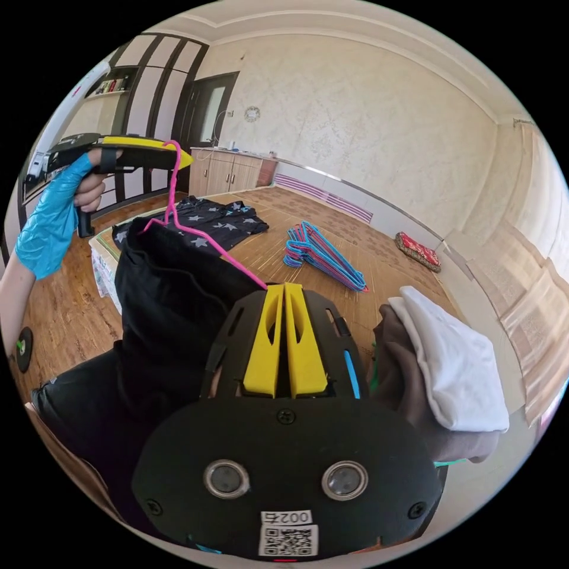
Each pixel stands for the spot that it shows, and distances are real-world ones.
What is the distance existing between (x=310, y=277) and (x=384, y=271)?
1.907ft

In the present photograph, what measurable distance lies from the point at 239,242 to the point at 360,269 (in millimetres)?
583

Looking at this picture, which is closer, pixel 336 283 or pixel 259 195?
pixel 336 283

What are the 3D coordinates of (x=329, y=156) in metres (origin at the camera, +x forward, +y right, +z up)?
(1.498, 0.477, 1.469)

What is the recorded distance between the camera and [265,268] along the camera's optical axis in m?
0.552

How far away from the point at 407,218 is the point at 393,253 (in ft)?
2.428

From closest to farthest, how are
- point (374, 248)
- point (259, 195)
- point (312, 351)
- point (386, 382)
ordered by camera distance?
1. point (312, 351)
2. point (386, 382)
3. point (374, 248)
4. point (259, 195)

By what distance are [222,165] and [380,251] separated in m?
1.919

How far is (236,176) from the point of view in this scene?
1.601 meters

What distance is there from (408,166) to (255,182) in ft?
5.620

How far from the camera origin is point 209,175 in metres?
1.678

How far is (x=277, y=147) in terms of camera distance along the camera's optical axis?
5.250 ft

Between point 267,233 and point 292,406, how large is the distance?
78.1 cm

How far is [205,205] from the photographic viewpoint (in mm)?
834

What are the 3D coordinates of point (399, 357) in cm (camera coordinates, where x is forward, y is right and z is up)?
(16.8, 14.0, -8.8)

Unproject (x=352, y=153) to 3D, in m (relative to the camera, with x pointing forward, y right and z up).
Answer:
(1.388, 0.725, 1.463)

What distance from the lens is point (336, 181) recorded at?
1632mm

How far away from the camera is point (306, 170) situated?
65.97 inches

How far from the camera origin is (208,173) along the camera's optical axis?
1665 mm

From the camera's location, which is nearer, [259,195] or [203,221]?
[203,221]

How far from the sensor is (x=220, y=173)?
63.92 inches

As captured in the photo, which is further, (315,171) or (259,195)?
(315,171)

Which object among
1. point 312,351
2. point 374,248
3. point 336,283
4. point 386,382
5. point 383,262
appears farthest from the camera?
point 374,248
